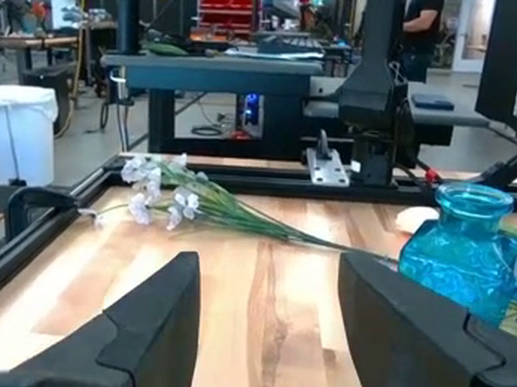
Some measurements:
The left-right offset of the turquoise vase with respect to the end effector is 5.3 inches to the right.
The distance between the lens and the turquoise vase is 11.9 inches.
